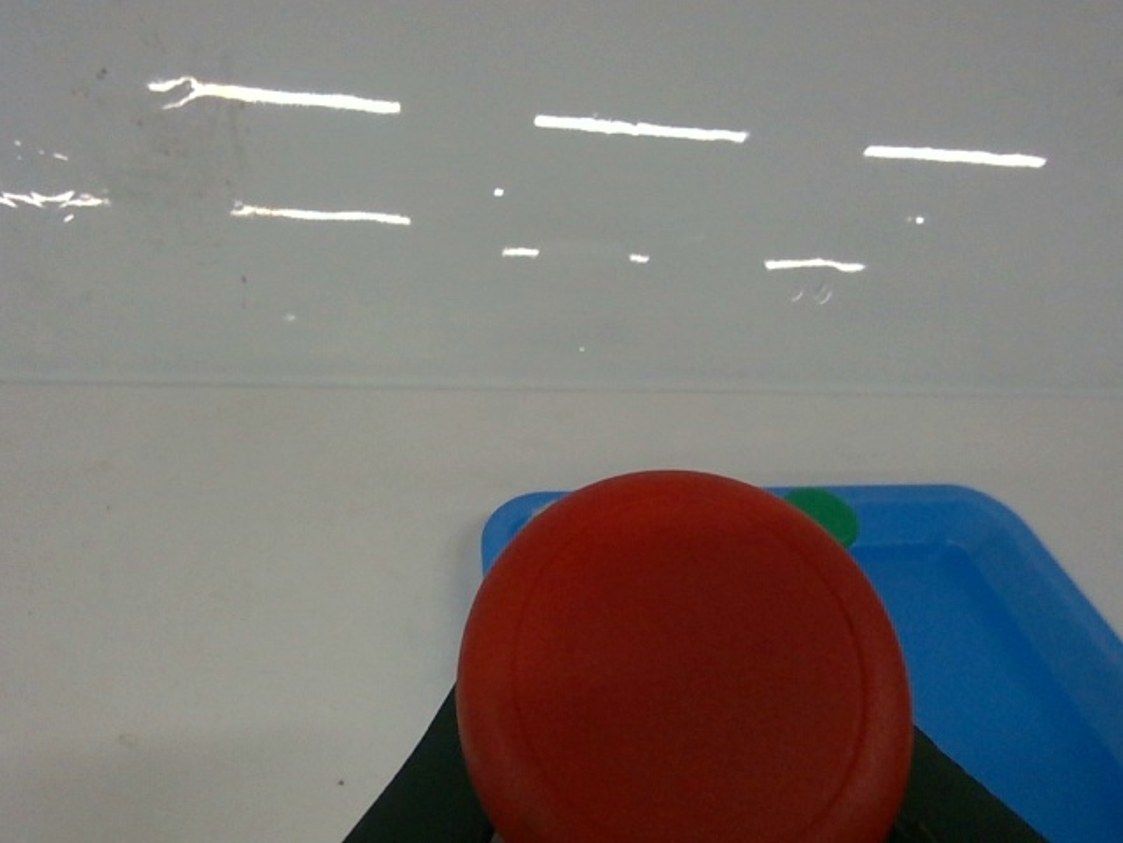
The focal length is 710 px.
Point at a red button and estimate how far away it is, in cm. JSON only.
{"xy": [685, 666], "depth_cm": 6.3}
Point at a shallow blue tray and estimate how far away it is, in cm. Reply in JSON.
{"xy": [1015, 662], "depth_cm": 38.4}
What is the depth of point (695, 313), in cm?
53.8
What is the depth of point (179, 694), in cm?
31.8
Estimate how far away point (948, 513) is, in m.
0.438
